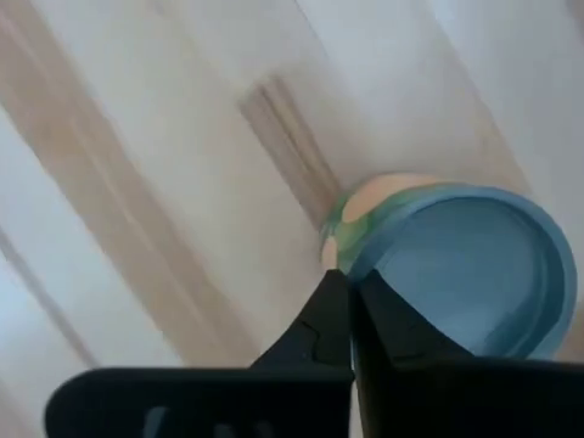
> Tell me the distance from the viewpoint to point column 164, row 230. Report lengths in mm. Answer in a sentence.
The range from the camera to point column 164, row 230 is 181 mm.
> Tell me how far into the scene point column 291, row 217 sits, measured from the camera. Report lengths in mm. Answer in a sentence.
The range from the camera to point column 291, row 217 is 174 mm.
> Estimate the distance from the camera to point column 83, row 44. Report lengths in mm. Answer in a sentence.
By my estimate, point column 83, row 44 is 171 mm from the camera.
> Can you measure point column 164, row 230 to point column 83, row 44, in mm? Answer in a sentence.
Going straight from point column 164, row 230 to point column 83, row 44 covers 87 mm.
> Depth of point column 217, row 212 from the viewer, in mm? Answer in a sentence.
From where the picture was taken, point column 217, row 212 is about 177 mm away.
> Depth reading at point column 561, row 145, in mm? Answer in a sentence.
From the viewpoint of this photo, point column 561, row 145 is 157 mm away.
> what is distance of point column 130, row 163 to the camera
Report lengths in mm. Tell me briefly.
Point column 130, row 163 is at a depth of 177 mm.
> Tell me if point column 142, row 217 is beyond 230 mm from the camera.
No
